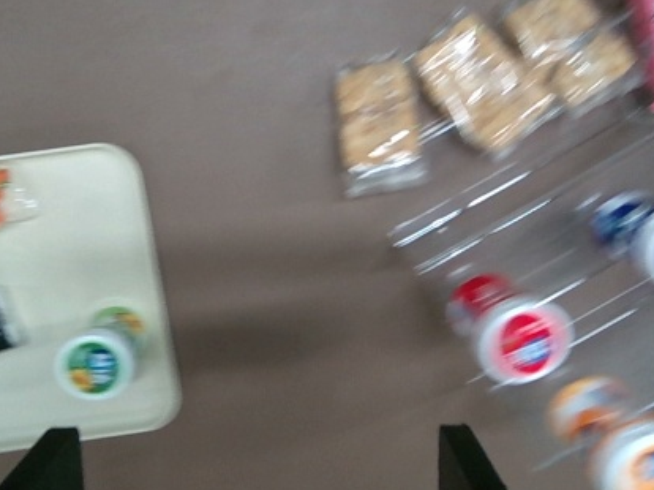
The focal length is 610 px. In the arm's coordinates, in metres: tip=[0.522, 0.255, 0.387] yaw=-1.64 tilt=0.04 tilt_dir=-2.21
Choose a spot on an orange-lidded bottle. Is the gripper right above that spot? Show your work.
Orange-lidded bottle: at (648, 467)
Where the gripper would land: (278, 214)
Error right in the image ≈ 0.212 m
Error up in the image ≈ -0.120 m
Image right, in the arm's axes = (cos(yaw), sin(yaw)) = (cos(-1.64), sin(-1.64)) = (-0.069, -0.998)
Image up, in the arm's axes = (-sin(yaw), cos(yaw)) = (0.998, -0.069)
Move = error right * image right + error up * image up = 0.212 * (-0.069, -0.998) + (-0.120) * (0.998, -0.069) = (-0.134, -0.203) m
Target = tip + move = (0.522, 0.255) + (-0.134, -0.203) = (0.388, 0.052) m
Length of the move = sqrt((-0.134)^2 + (-0.203)^2) = 0.243 m
Lined up (within 0.02 m)? 0.243 >= 0.02, so no
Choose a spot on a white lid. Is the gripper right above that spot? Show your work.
White lid: at (100, 361)
Where the gripper would land: (278, 214)
Error right in the image ≈ -0.140 m
Error up in the image ≈ -0.100 m
Image right, in the arm's axes = (cos(yaw), sin(yaw)) = (cos(-1.64), sin(-1.64)) = (-0.069, -0.998)
Image up, in the arm's axes = (-sin(yaw), cos(yaw)) = (0.998, -0.069)
Move = error right * image right + error up * image up = -0.140 * (-0.069, -0.998) + (-0.100) * (0.998, -0.069) = (-0.090, 0.147) m
Target = tip + move = (0.522, 0.255) + (-0.090, 0.147) = (0.432, 0.402) m
Length of the move = sqrt((-0.090)^2 + 0.147^2) = 0.172 m
Lined up (within 0.02 m)? 0.172 >= 0.02, so no
